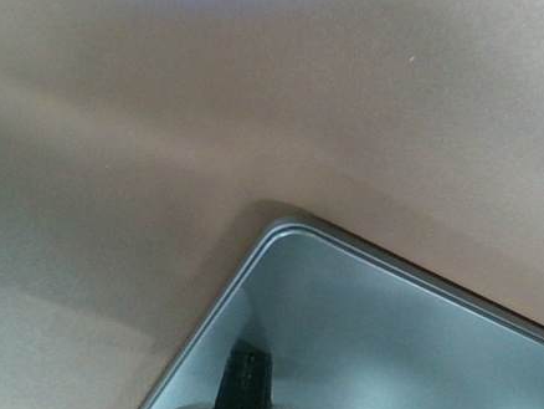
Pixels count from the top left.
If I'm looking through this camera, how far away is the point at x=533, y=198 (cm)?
13.6
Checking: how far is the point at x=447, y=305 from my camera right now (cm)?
15.3
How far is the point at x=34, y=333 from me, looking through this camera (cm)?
16.3
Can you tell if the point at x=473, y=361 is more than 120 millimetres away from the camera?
Yep
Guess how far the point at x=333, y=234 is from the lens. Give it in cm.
13.9
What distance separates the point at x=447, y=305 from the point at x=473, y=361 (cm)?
3.1
